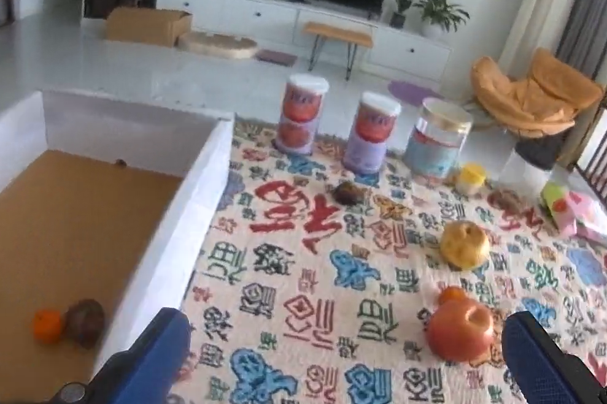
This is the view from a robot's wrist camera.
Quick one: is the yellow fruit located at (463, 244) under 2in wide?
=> no
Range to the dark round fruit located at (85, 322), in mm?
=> 254mm
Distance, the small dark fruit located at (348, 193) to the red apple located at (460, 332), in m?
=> 0.253m
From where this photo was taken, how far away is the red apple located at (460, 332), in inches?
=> 13.3in
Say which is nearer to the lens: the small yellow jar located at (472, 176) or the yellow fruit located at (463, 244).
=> the yellow fruit
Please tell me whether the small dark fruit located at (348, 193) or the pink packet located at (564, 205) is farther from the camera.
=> the pink packet
